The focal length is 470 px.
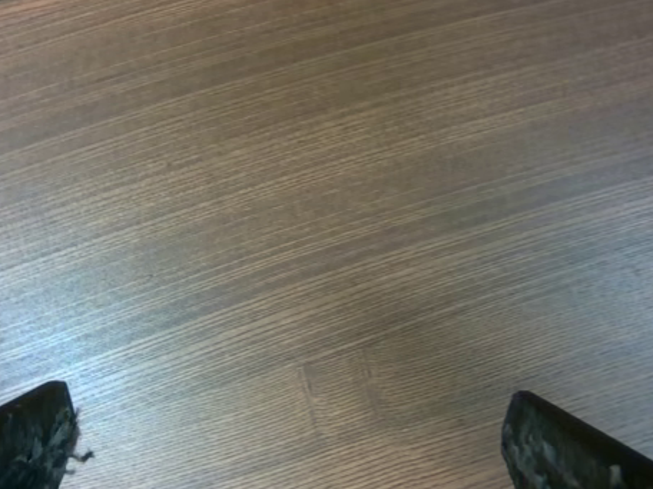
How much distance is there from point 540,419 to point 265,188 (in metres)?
0.23

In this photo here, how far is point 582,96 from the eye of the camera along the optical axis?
0.32m

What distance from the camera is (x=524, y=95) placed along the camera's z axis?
1.025 ft

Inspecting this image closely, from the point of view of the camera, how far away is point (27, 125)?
28.1 centimetres

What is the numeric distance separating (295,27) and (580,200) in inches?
8.46

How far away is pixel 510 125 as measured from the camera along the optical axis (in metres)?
0.31

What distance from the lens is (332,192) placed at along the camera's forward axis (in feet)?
0.95

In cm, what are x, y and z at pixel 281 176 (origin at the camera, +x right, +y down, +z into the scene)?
(-2.9, -4.2, 28.9)

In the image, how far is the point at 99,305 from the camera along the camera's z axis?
0.876ft

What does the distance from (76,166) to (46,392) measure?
23.6 cm

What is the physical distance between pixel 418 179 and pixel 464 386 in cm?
12.8

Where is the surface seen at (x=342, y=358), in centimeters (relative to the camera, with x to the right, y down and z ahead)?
(0.9, 6.7, 27.4)

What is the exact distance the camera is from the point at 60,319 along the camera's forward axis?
0.865ft

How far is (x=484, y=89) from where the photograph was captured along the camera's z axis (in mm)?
311

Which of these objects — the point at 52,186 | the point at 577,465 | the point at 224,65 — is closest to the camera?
the point at 577,465

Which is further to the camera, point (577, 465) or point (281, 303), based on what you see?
point (281, 303)

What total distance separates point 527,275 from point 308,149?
0.16 m

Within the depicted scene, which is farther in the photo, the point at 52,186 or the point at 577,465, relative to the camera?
the point at 52,186

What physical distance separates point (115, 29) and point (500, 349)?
31.8cm

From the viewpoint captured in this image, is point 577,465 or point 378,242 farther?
point 378,242

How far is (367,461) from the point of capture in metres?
0.27

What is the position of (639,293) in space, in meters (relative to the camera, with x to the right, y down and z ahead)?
(0.191, 0.030, 0.296)

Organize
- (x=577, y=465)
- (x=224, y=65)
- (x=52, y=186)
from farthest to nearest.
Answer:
(x=224, y=65) → (x=52, y=186) → (x=577, y=465)
